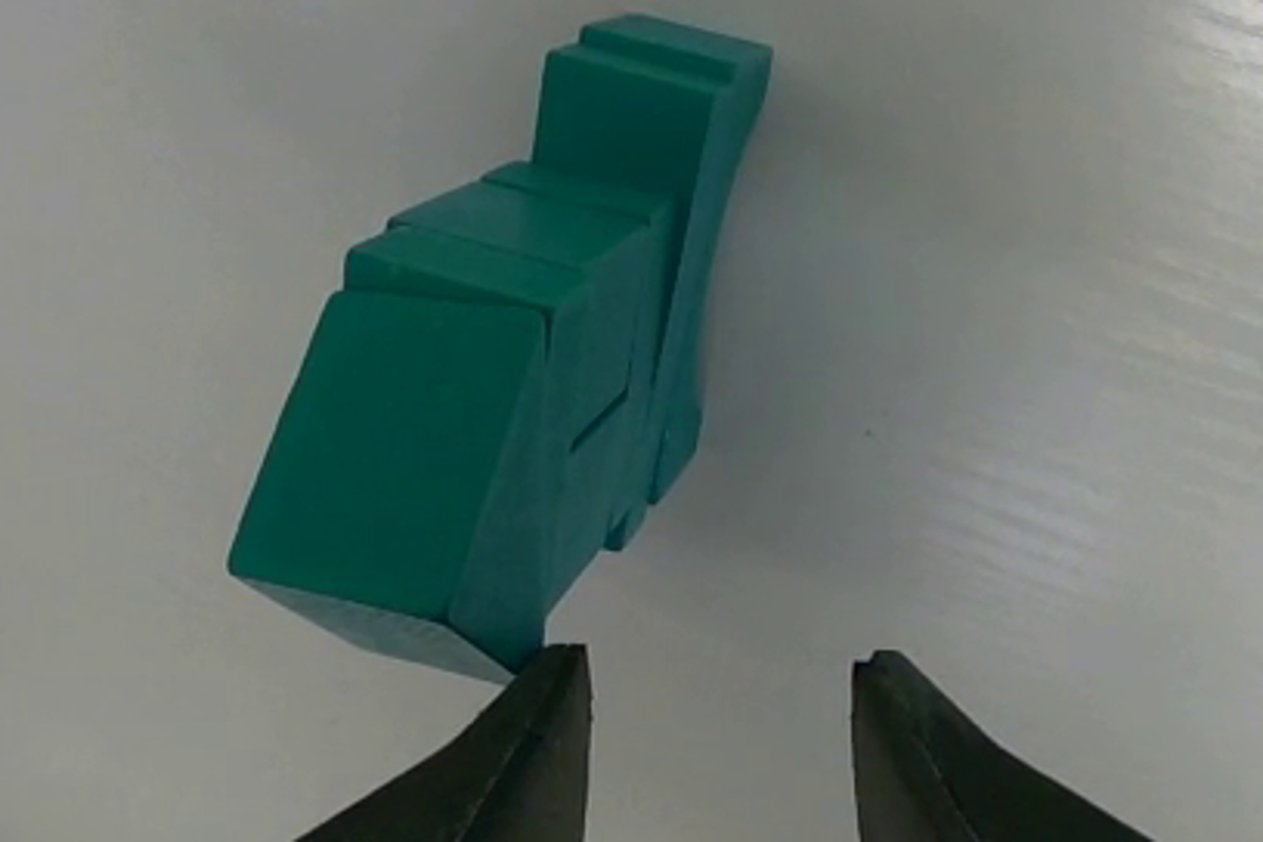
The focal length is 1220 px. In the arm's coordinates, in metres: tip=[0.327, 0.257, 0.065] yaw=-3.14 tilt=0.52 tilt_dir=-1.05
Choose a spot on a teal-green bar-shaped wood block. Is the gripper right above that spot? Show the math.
Teal-green bar-shaped wood block: pixel (490, 416)
Going straight down, the gripper lands at: (848, 437)
Error right in the picture ≈ -0.020 m
Error up in the picture ≈ 0.036 m
Picture right, in the arm's axes = (cos(yaw), sin(yaw)) = (cos(-3.14), sin(-3.14)) = (-1.000, -0.002)
Picture up, in the arm's axes = (-sin(yaw), cos(yaw)) = (0.002, -1.000)
Move = error right × picture right + error up × picture up = -0.020 × (-1.000, -0.002) + 0.036 × (0.002, -1.000) = (0.020, -0.036) m
New position = tip + move = (0.327, 0.257) + (0.020, -0.036) = (0.347, 0.221) m
Distance to move = √(0.020² + (-0.036)²) = 0.041 m
Lined up (within 0.02 m)? 0.041 ≥ 0.02, so no
